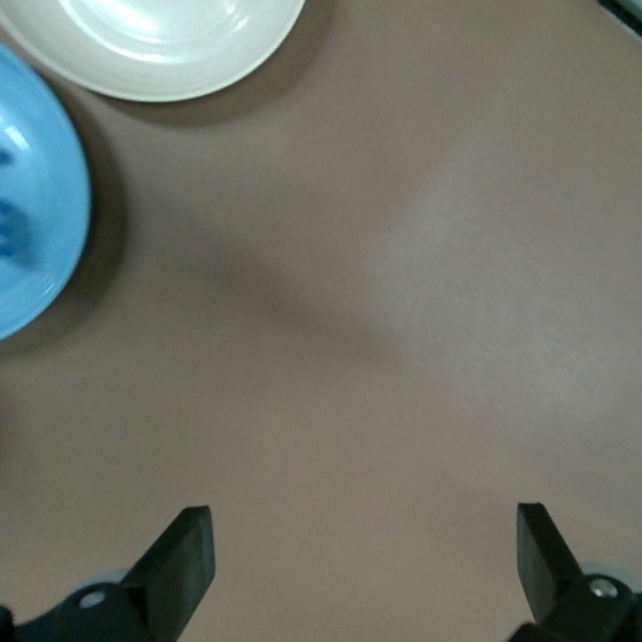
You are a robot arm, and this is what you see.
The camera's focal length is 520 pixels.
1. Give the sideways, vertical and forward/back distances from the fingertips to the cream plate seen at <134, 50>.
6.0 inches left, 8.3 inches up and 7.2 inches forward to reach the cream plate seen at <134, 50>.
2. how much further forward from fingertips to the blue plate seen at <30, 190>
About 7.1 inches.
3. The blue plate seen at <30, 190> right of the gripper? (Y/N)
N
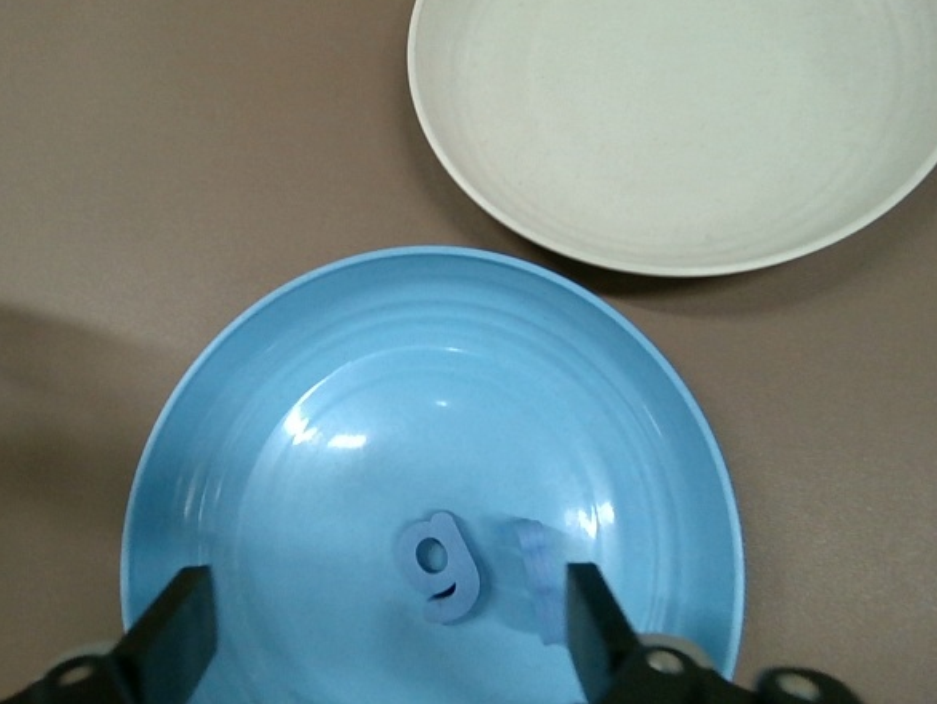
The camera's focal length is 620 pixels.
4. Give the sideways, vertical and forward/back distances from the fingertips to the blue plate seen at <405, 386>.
0.1 inches right, 1.5 inches up and 2.8 inches forward to reach the blue plate.
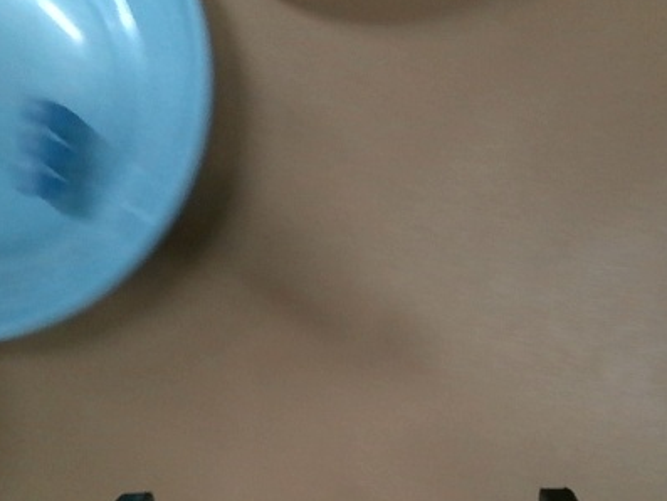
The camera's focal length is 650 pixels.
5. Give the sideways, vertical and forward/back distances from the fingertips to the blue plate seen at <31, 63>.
5.1 inches left, 5.0 inches up and 4.2 inches forward to reach the blue plate.
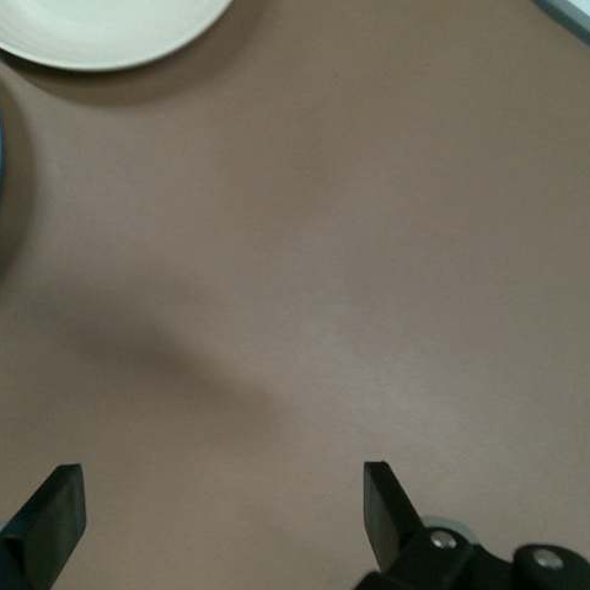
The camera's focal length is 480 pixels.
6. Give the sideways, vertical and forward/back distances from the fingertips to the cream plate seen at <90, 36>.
3.5 inches left, 8.0 inches up and 5.9 inches forward to reach the cream plate.
